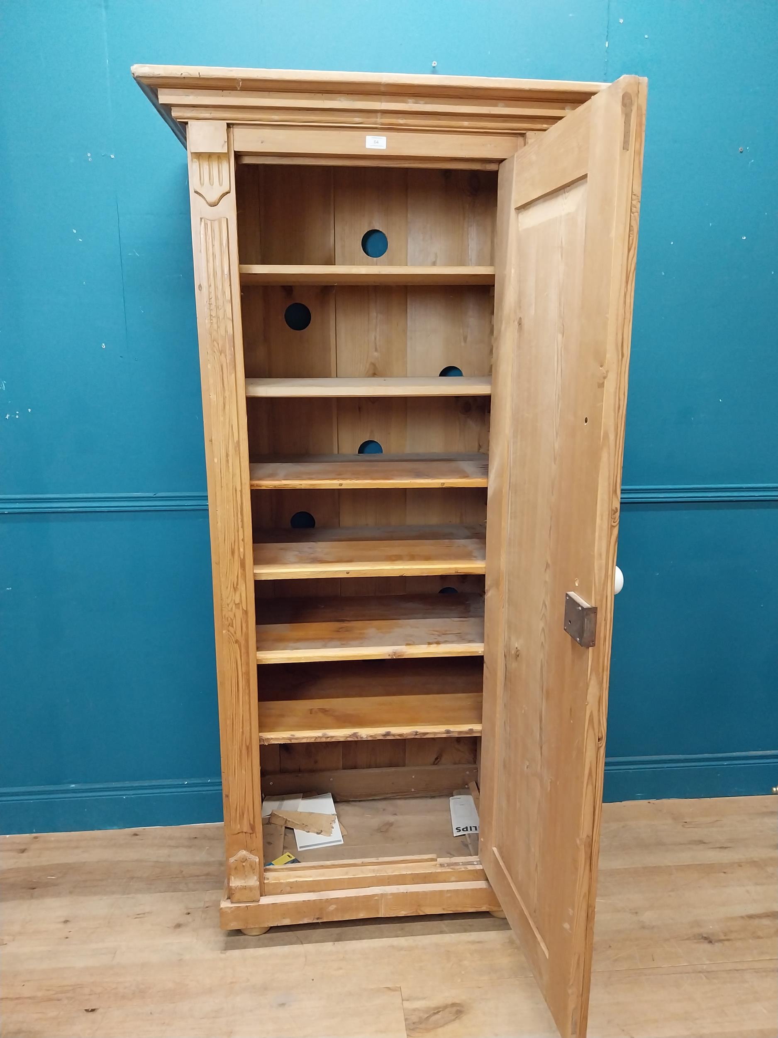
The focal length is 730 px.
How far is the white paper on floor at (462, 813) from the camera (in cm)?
228.7
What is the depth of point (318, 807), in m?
2.21
